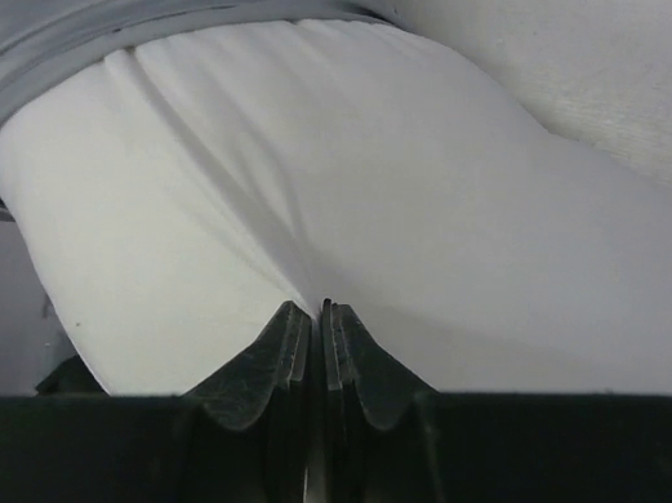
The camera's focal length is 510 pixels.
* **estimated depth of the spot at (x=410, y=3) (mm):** 458
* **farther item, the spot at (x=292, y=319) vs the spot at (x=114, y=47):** spot at (x=114, y=47)
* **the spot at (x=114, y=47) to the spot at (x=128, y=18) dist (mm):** 16
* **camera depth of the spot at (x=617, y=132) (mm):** 380
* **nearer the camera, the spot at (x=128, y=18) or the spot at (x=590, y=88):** spot at (x=128, y=18)
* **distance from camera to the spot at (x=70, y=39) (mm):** 234
